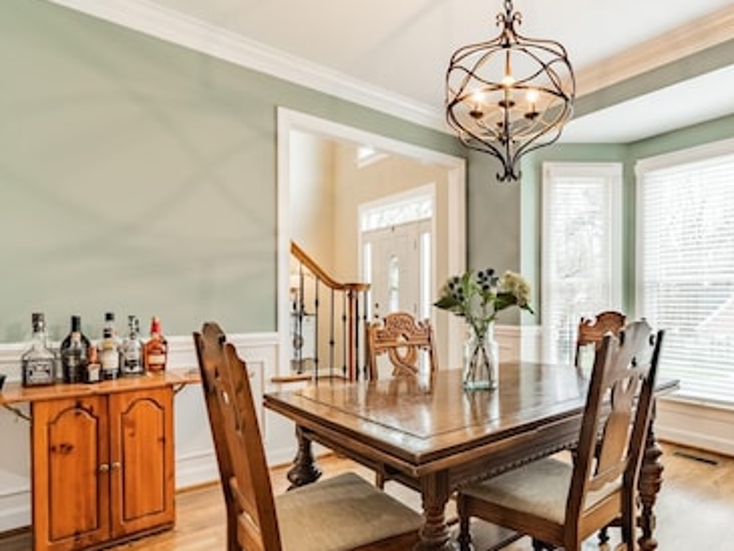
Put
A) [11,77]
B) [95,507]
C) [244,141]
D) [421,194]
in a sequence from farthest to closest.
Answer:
[421,194], [244,141], [11,77], [95,507]

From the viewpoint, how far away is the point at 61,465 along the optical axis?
2427 millimetres

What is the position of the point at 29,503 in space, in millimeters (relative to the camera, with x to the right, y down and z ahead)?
(-1667, 1187, 2846)

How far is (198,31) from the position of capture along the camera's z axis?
11.0 feet

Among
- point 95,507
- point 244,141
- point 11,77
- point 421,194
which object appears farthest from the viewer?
point 421,194

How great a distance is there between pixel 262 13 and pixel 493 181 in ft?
7.03

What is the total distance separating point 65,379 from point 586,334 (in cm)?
272

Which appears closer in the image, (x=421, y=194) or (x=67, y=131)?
(x=67, y=131)

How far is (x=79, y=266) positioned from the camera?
9.88ft

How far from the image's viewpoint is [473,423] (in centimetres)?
149

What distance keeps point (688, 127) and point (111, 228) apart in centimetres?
404

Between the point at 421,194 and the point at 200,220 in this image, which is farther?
the point at 421,194

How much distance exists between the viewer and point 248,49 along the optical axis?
3.48 meters

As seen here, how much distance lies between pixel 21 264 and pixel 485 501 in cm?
259

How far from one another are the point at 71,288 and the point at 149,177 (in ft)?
2.44

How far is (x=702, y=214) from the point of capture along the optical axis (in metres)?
3.37

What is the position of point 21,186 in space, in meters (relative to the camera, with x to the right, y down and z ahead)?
(-1.66, -0.43, 2.91)

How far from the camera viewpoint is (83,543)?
2435mm

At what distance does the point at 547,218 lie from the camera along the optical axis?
13.2 feet

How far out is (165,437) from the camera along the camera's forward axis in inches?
104

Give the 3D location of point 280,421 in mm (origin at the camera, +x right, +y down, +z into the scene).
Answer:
(-550, 1025, 3531)

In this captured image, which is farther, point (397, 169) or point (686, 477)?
point (397, 169)

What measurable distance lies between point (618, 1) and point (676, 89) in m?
0.77
